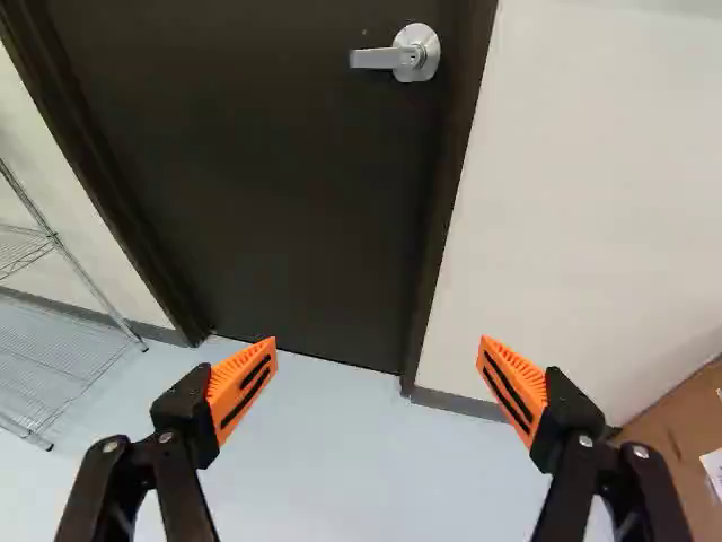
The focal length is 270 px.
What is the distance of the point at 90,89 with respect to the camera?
0.631 metres

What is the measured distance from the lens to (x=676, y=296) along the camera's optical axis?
1.723ft

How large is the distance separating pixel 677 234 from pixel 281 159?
79.7cm

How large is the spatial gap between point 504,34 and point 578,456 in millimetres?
490

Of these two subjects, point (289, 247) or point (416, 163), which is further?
point (289, 247)

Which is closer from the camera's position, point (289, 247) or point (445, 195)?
point (445, 195)

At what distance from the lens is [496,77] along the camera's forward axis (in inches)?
15.27

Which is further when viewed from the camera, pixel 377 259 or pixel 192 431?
pixel 377 259

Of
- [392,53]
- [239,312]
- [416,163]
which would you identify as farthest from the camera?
[239,312]

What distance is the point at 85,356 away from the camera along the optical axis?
1.146m

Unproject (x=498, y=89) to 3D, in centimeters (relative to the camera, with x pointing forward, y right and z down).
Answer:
(39.6, 19.1, -28.7)

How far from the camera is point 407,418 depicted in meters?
0.952

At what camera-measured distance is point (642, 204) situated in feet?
1.449

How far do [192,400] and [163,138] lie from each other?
83.0cm

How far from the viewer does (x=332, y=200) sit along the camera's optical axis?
66.8 cm

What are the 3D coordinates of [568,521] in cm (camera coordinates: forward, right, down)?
(7.8, 6.0, 7.2)

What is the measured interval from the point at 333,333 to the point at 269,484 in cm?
49.2

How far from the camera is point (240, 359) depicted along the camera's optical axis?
14.9cm

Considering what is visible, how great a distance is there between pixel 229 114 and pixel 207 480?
1.014m

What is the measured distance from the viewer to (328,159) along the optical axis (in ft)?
1.991

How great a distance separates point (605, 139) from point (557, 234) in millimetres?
166

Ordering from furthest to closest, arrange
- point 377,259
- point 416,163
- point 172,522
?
point 377,259 → point 416,163 → point 172,522

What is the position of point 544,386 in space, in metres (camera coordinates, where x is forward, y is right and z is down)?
(0.129, 0.084, 0.050)
